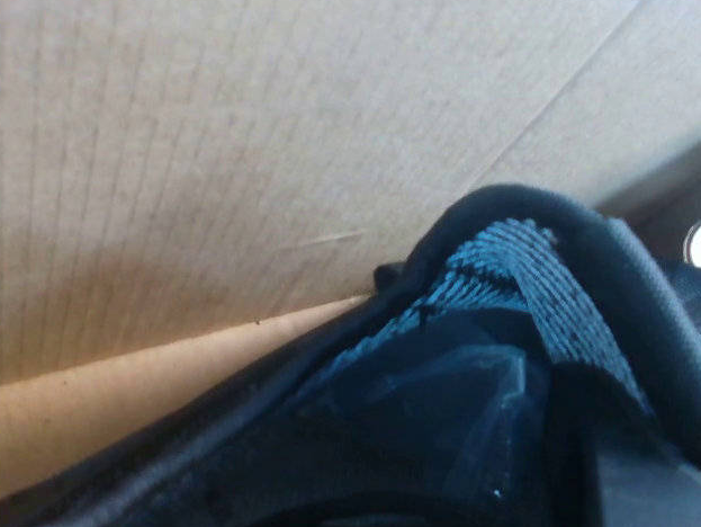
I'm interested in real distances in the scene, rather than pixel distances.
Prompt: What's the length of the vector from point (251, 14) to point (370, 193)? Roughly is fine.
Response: ~63 mm

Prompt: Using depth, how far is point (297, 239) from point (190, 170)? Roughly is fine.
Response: Close to 44 mm.

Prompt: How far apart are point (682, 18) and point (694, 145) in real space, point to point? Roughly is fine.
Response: Approximately 85 mm.

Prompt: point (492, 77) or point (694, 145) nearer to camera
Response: That would be point (492, 77).

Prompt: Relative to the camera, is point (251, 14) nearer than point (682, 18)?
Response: yes

